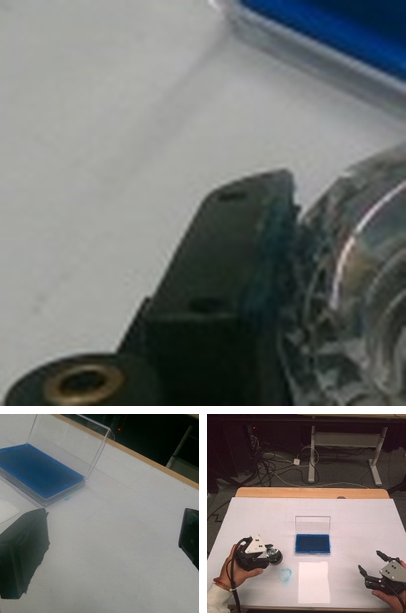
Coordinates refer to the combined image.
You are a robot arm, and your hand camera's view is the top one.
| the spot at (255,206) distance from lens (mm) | 104 |
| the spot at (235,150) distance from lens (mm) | 231 |
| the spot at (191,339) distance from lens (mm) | 81 |
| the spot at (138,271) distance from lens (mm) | 221 |
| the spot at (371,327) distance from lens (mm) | 92 |
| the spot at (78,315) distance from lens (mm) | 220 |
